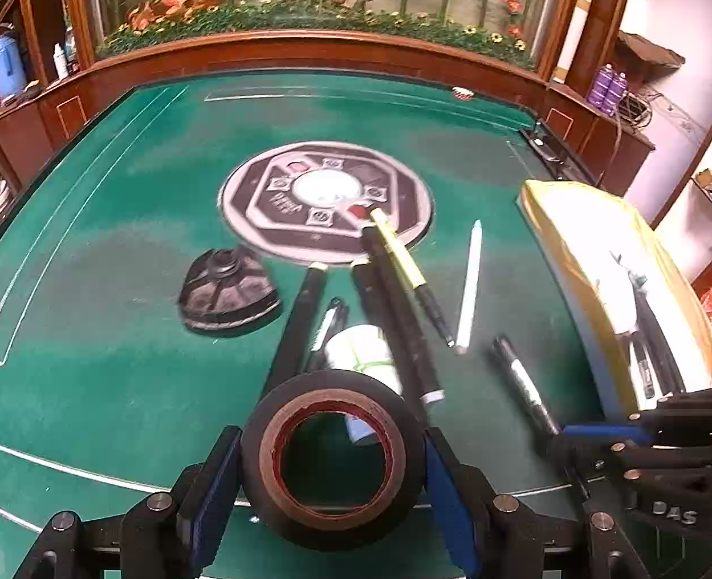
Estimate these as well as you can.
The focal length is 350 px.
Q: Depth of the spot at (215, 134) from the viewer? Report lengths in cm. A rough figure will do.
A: 37 centimeters
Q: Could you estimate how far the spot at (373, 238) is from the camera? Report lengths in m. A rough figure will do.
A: 0.26 meters
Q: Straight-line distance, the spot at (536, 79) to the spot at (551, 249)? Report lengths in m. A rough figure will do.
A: 1.25 meters
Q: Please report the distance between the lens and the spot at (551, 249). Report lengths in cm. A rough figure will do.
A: 28 centimeters
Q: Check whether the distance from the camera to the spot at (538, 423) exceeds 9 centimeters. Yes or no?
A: Yes
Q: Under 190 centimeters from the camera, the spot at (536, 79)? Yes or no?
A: Yes
